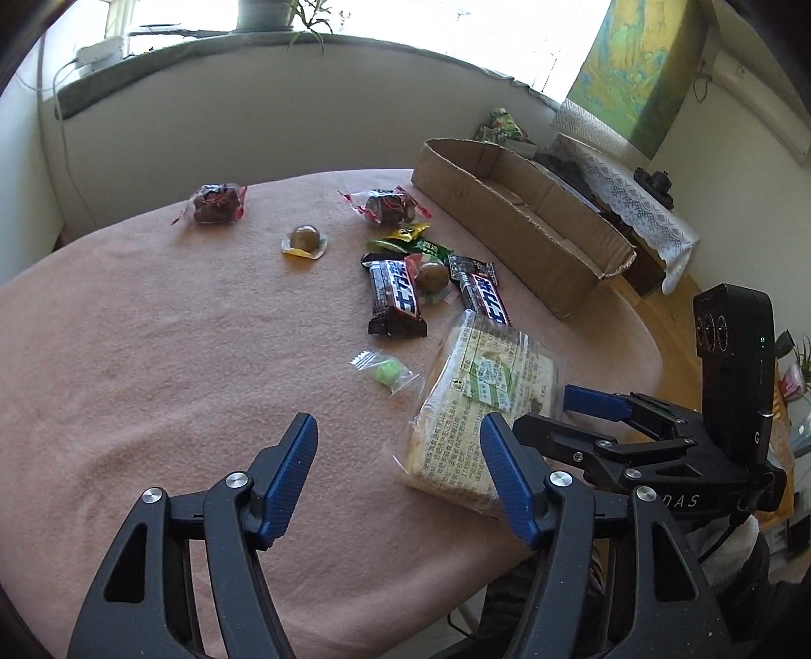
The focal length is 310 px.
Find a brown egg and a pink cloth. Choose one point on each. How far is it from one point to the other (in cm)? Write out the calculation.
Brown egg: pixel (432, 275), depth ≈ 23.6 cm
Pink cloth: pixel (158, 351), depth ≈ 16.3 cm
Gap across the image ≈ 19.5 cm
Depth gap = 23.6 - 16.3 = 7.3 cm
Total distance = √(gap across the image² + depth gap²) = √(19.5² + 7.3²) = 20.8 cm
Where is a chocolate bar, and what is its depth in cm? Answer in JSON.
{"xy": [395, 307], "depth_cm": 20.8}
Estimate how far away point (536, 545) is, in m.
0.060
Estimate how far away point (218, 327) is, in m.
0.187
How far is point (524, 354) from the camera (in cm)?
18.0
